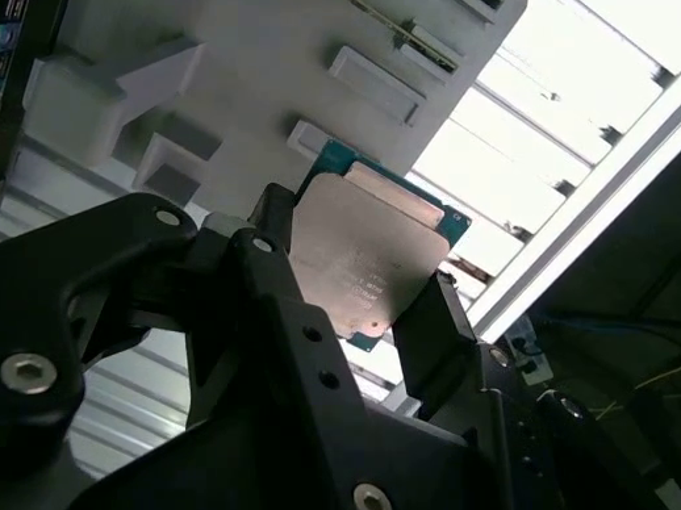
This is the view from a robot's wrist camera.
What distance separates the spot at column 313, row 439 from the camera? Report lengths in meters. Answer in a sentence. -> From where the picture was taken, the spot at column 313, row 439 is about 0.06 meters away.
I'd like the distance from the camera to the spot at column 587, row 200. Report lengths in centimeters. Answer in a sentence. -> The spot at column 587, row 200 lies at roughly 34 centimeters from the camera.
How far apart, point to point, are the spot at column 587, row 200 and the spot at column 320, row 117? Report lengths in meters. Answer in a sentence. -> In the real scene, the spot at column 587, row 200 and the spot at column 320, row 117 are separated by 0.18 meters, point to point.
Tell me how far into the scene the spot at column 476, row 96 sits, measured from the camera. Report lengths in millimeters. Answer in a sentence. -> The spot at column 476, row 96 has a depth from the camera of 316 millimeters.
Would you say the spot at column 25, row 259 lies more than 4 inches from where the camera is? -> No
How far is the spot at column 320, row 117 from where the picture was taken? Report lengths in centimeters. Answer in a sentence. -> Seen from the camera, the spot at column 320, row 117 lies at a depth of 31 centimeters.
